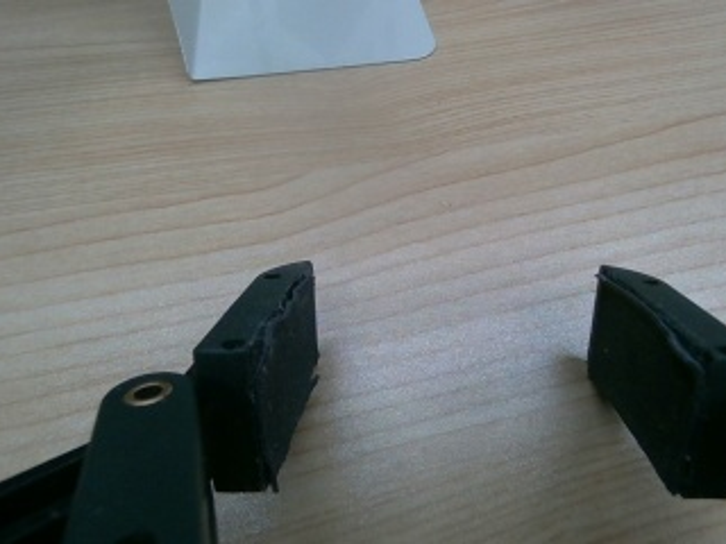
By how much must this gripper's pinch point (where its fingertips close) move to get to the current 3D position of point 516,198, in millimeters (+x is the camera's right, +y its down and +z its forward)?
(22, -28, 19)

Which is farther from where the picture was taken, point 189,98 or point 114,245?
point 189,98

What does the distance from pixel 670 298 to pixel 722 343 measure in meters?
0.014

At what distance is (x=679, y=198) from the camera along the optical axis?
5.04 inches

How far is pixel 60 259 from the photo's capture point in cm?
12.9

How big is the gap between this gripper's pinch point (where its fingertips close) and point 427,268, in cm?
1.2

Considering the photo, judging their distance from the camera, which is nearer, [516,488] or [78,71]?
[516,488]

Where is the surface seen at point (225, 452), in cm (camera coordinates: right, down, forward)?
(-1.9, 2.5, 7.0)

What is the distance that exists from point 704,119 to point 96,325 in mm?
181

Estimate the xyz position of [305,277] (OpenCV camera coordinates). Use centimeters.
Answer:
(-1.0, 0.1, 8.9)

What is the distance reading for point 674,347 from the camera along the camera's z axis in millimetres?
65

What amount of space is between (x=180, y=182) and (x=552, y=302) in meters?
0.105

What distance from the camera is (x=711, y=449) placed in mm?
62

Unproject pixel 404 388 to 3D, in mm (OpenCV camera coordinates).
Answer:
(9, 25, 104)

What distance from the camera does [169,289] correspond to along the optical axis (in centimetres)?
12.2

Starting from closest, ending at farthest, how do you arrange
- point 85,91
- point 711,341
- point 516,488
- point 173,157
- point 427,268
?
point 711,341
point 516,488
point 427,268
point 173,157
point 85,91

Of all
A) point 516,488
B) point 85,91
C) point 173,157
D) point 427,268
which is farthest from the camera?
point 85,91

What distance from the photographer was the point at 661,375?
0.068 m

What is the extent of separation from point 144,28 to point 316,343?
15.5 centimetres

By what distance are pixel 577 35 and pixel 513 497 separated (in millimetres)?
163

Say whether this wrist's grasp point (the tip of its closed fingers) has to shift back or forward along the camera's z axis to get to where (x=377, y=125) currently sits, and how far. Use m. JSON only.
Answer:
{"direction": "forward", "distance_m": 0.039}

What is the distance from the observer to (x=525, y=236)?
124 millimetres

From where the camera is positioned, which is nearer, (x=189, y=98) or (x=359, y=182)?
(x=359, y=182)

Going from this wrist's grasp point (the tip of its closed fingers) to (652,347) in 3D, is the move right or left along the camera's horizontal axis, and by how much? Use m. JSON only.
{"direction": "right", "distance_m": 0.024}

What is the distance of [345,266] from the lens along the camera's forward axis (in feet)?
0.402

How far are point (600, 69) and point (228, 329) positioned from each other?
156mm

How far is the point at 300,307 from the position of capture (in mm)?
85
